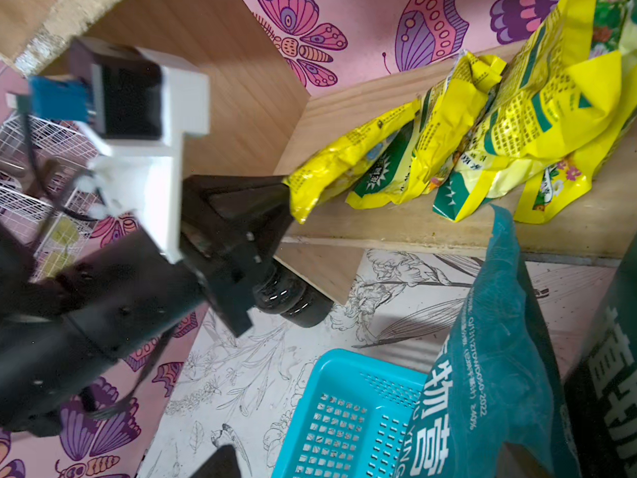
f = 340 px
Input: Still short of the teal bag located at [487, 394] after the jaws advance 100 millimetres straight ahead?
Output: no
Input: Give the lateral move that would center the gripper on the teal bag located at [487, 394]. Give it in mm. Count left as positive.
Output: -57
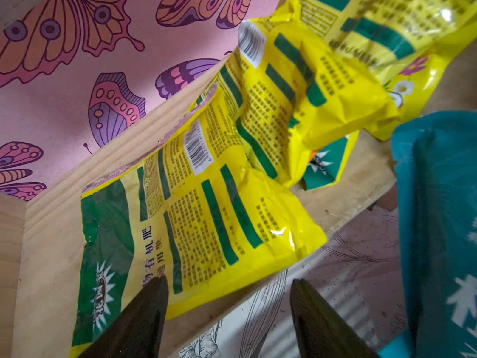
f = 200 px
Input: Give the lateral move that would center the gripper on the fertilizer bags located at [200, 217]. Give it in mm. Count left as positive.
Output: 15
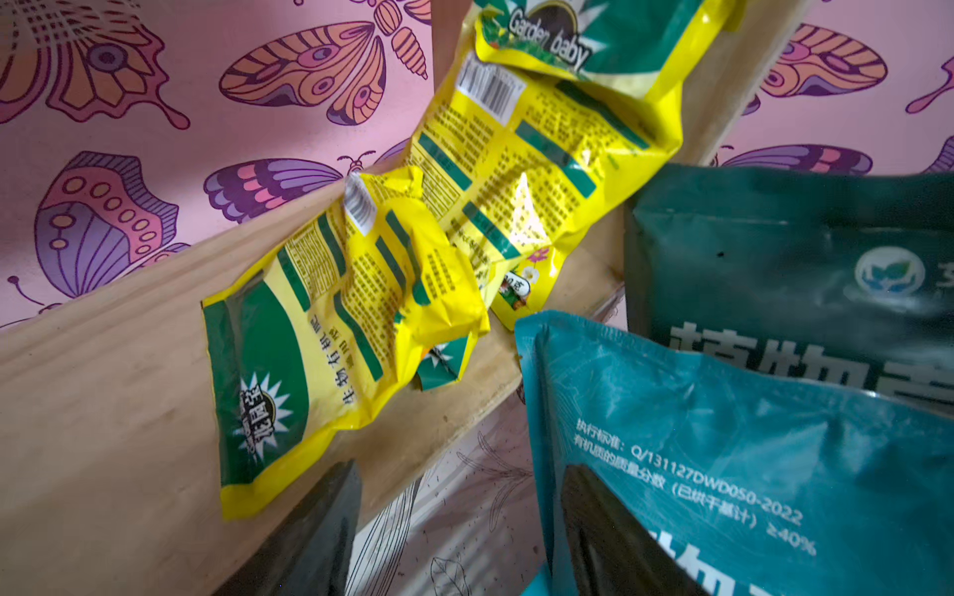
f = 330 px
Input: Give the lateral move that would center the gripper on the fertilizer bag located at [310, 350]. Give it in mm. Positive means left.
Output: 70
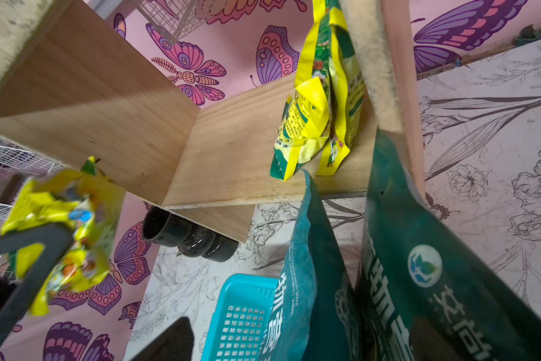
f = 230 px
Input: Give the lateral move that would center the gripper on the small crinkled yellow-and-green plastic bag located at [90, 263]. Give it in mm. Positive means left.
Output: 152
